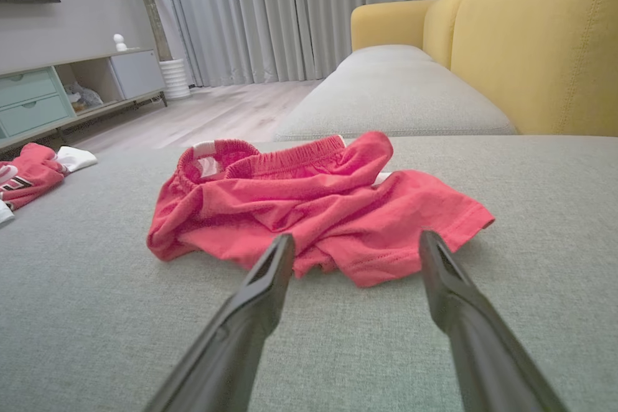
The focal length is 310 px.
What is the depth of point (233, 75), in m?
3.705
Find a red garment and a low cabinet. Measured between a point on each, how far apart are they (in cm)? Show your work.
Red garment: pixel (315, 205), depth: about 22.2 cm
Low cabinet: pixel (28, 93), depth: about 169.4 cm
Difference in the image plane: about 199.3 cm
Depth difference = 169.4 - 22.2 = 147.2 cm
Distance = sqrt(difference in the image plane^2 + depth difference^2) = sqrt(199.3^2 + 147.2^2) = 247.8 cm
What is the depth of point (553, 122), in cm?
58.8
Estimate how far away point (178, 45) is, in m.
3.493
